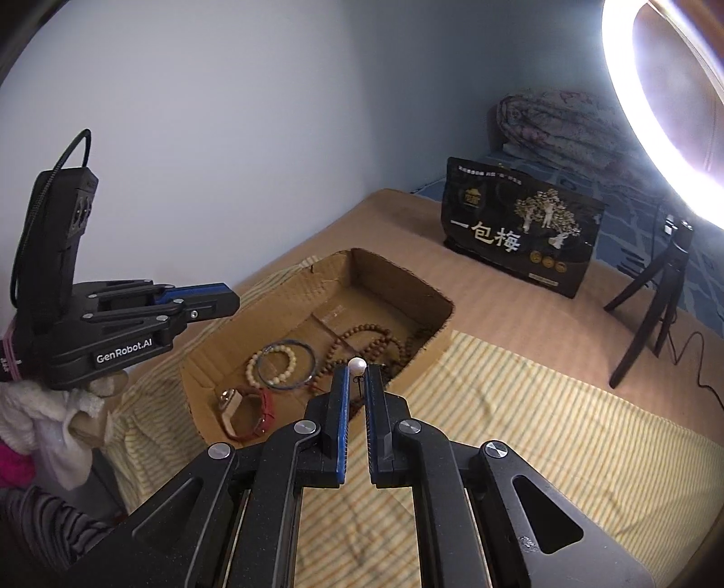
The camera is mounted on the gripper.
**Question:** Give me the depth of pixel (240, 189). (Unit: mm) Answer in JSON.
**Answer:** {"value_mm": 390}

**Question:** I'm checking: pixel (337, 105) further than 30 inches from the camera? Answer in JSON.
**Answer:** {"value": false}

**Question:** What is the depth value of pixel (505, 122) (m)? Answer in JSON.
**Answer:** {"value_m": 0.740}

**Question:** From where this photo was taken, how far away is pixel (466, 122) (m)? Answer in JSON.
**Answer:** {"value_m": 0.711}

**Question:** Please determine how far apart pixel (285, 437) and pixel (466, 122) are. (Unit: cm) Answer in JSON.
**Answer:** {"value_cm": 95.9}

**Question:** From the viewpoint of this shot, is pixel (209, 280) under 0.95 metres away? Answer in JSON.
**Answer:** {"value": true}

